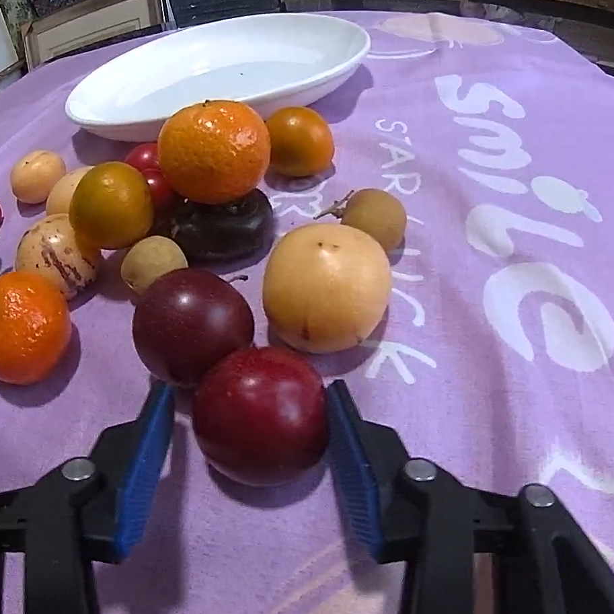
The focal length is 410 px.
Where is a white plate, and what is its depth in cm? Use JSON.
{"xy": [270, 63], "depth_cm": 33.7}
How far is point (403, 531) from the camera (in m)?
0.063
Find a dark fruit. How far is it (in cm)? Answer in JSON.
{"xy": [259, 406], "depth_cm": 9.9}
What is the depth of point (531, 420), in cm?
10.8
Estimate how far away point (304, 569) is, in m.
0.097
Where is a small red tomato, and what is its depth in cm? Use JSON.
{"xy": [143, 157], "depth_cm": 21.5}
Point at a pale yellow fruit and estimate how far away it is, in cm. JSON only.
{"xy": [326, 288], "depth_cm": 12.3}
